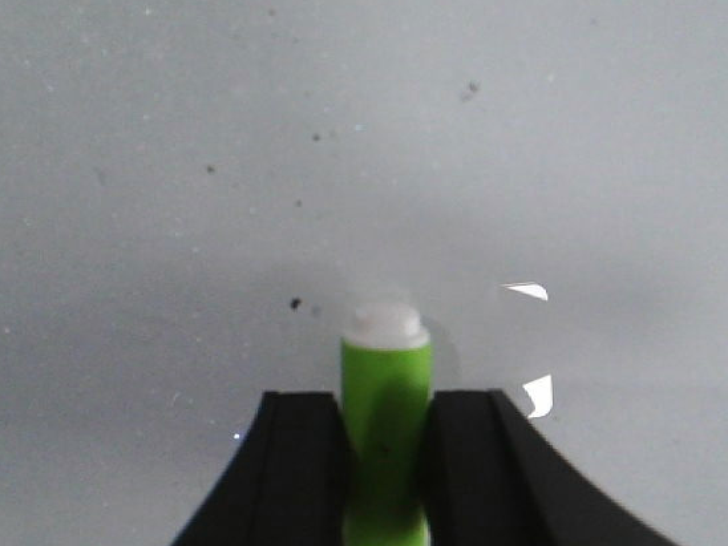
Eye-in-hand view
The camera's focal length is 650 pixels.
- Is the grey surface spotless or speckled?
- Speckled with small dark spots.
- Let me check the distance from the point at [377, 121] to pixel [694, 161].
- 6.0 cm
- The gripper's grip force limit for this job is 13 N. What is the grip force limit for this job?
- 13 N.
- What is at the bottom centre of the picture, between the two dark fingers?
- It is a bright green cylindrical object with a whitish end.
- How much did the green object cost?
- The photo can't show what the green object cost, so I can't tell.
